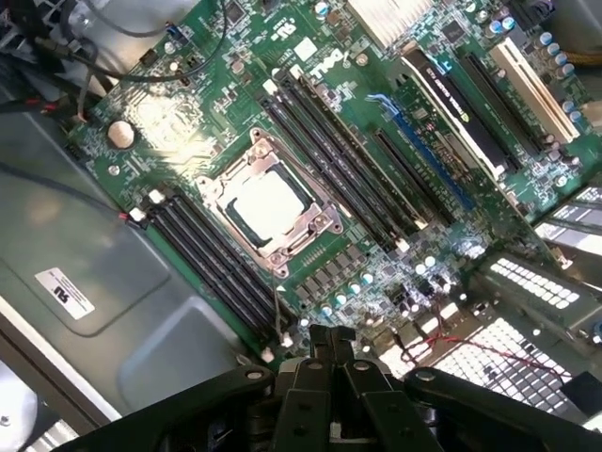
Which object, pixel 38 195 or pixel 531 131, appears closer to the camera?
pixel 38 195

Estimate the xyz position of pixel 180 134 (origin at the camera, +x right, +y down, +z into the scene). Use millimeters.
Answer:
(-92, -73, 281)

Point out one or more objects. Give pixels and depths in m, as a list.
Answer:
- green motherboard (178, 132): 0.281 m
- cpu (268, 202): 0.280 m

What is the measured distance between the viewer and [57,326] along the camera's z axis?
17.1cm

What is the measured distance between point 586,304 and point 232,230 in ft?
0.747

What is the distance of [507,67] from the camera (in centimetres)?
25.6

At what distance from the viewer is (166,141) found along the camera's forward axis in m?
0.283

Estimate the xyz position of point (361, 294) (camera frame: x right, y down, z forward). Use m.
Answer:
(0.049, 0.051, 0.296)

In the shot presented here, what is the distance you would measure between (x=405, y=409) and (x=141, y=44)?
0.310 m

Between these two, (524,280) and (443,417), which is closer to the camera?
(443,417)

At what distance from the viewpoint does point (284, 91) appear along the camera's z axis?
0.270 m

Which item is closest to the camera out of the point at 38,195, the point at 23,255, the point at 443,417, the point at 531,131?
the point at 443,417

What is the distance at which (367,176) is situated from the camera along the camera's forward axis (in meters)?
0.280

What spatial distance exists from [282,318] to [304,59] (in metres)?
0.199

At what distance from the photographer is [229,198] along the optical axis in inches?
11.05

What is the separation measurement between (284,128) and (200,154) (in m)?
0.068

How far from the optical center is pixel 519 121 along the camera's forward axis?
0.261 meters

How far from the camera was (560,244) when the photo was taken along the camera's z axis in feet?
0.782
